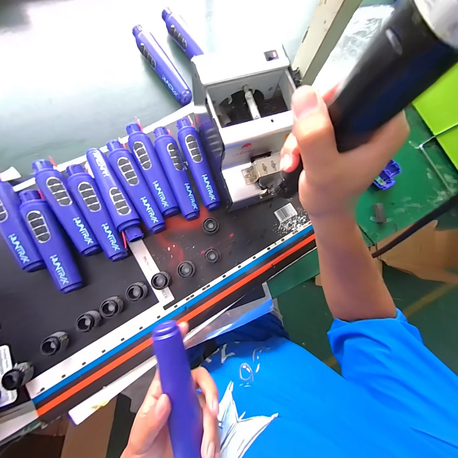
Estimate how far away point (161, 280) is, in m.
0.325
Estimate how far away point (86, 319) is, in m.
0.304
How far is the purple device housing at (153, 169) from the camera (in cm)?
35.3
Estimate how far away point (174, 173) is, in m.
0.342
